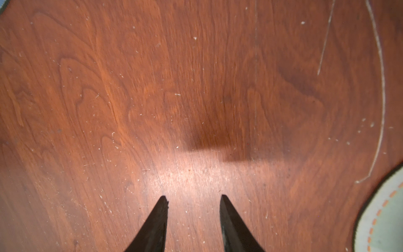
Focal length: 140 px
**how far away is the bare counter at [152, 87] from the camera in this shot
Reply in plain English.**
Depth: 11.5 centimeters.

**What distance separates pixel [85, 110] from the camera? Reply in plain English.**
Estimated at 13.3 centimeters.

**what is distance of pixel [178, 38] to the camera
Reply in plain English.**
Pixel [178, 38] sits about 10.2 centimeters away.

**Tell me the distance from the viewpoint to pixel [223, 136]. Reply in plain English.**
Pixel [223, 136] sits about 11.3 centimeters away.

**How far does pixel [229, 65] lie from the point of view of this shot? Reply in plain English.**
Around 10.0 centimeters.

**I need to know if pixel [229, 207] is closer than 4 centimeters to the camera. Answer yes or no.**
No

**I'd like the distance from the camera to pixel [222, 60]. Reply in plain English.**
Looks like 10.0 centimeters.

